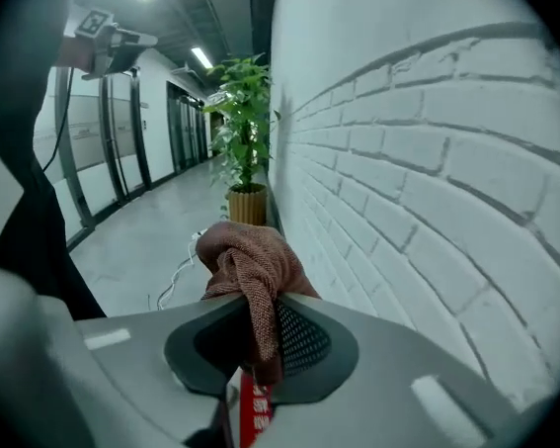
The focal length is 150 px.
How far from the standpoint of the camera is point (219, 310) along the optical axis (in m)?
0.072

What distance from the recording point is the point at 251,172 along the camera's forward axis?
1195 millimetres

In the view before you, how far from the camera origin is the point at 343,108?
0.315 m

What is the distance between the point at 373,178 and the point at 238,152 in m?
0.992

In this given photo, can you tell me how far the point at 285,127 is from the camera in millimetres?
1023

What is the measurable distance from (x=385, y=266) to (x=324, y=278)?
25.7 cm

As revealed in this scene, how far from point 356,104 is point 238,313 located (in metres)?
0.419

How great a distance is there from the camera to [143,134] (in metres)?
1.911

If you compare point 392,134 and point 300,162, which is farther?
point 300,162

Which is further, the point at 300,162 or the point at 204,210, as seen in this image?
the point at 204,210

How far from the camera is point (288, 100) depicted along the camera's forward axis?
34.39 inches

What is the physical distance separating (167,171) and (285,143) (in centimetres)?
309.2

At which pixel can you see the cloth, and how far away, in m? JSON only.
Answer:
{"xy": [248, 260], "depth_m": 0.098}

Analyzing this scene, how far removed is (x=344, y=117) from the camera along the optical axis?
320 mm

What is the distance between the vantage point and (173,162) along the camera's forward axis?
2885mm

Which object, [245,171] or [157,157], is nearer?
[245,171]

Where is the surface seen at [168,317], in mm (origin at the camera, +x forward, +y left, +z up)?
(56, 55, -48)

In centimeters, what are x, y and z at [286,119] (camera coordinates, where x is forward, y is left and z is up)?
(98.8, -6.1, 78.4)
